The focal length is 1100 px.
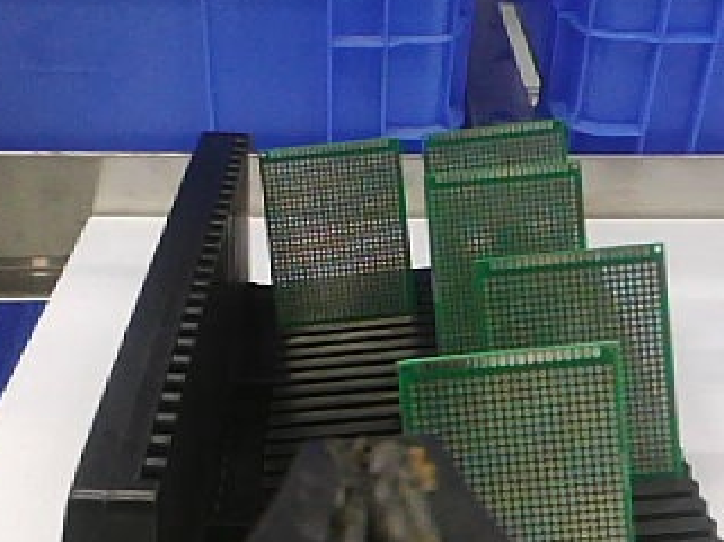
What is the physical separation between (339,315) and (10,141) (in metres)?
0.242

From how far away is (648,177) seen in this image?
61.3 cm

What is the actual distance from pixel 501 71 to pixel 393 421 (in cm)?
35.9

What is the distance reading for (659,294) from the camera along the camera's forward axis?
35.2cm

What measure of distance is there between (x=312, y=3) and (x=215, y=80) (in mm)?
68

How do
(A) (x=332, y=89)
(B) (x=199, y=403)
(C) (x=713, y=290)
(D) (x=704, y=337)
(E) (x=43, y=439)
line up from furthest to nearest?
1. (A) (x=332, y=89)
2. (C) (x=713, y=290)
3. (D) (x=704, y=337)
4. (E) (x=43, y=439)
5. (B) (x=199, y=403)

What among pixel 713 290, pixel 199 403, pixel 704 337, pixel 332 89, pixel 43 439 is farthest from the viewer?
pixel 332 89

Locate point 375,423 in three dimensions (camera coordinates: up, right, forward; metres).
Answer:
(-0.055, 0.005, 0.398)

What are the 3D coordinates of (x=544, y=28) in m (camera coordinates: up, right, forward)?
(0.143, 0.108, 0.652)

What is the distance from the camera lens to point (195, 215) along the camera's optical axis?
15.55 inches

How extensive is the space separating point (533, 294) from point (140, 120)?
1.029 feet

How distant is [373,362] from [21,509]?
0.140m

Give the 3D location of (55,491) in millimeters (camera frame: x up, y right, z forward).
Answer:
(-79, -110, 400)

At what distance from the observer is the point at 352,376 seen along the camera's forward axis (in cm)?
42.8

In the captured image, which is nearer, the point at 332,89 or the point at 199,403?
the point at 199,403

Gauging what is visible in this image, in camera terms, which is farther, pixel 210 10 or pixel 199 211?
pixel 210 10

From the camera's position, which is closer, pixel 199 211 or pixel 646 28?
pixel 199 211

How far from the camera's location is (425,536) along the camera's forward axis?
0.099m

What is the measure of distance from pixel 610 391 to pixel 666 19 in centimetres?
32.7

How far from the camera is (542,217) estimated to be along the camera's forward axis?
0.419m

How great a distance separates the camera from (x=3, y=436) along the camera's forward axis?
0.428 meters

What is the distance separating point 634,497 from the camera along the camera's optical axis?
1.149 ft

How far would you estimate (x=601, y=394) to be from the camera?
0.300 m
